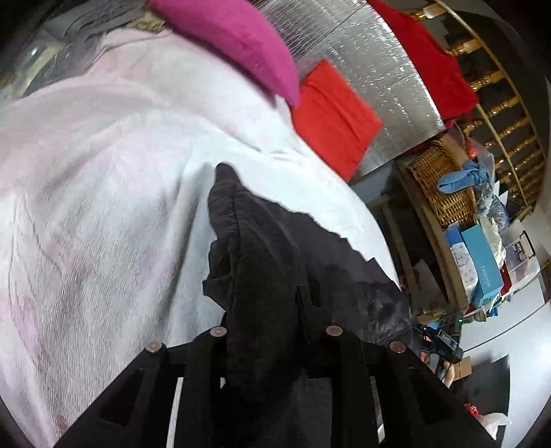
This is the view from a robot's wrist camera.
1. How far does the point at (x=396, y=180) lie from the point of view of this shot? Round it. Tell me briefly.
It's roughly 105 cm from the lens.
2. Say whether the point at (x=230, y=349) sits closer to the lens than the point at (x=378, y=85) does. Answer yes or no.
yes
3. I'm trying to tell which is farther from the camera, the point at (x=277, y=357) or the point at (x=101, y=223). Tell me briefly.
The point at (x=101, y=223) lies farther out.
4. Is the point at (x=246, y=300) located more distant from the camera compared to the point at (x=192, y=169)? Answer yes or no.
no
5. For the log: distance between the point at (x=396, y=180) and the point at (x=101, y=223)? Round it. Tell me briefly.
129 cm or so.
6. Can you estimate how far the point at (x=246, y=300) is from the point at (x=378, y=85)? Round it. Tell me briefly.
Looks like 99 cm.
